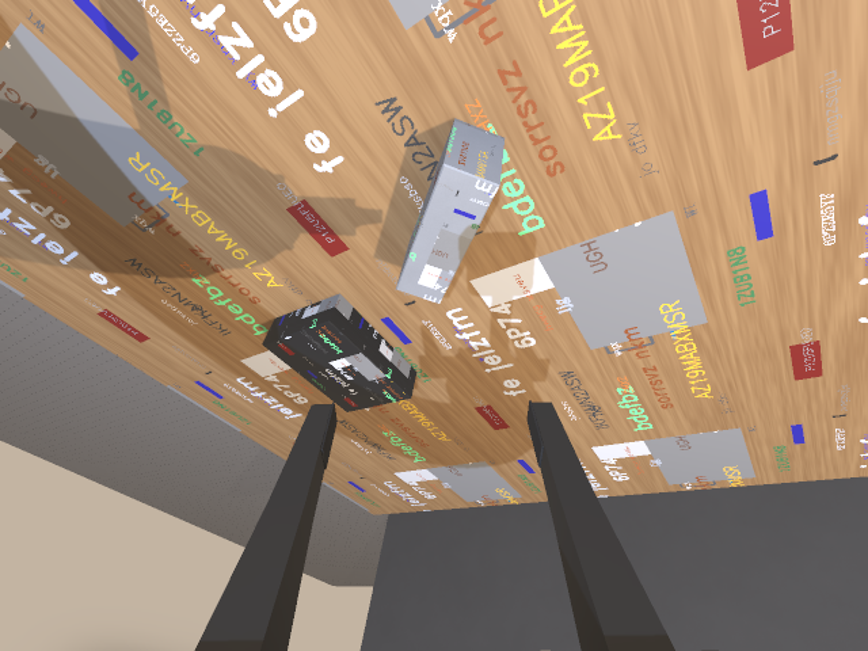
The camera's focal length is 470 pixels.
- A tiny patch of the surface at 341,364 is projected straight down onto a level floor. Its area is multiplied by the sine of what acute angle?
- 90°
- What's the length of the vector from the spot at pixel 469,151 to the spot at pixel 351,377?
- 235 mm
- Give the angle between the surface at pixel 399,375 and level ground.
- 89°
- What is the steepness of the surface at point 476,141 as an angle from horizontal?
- 90°
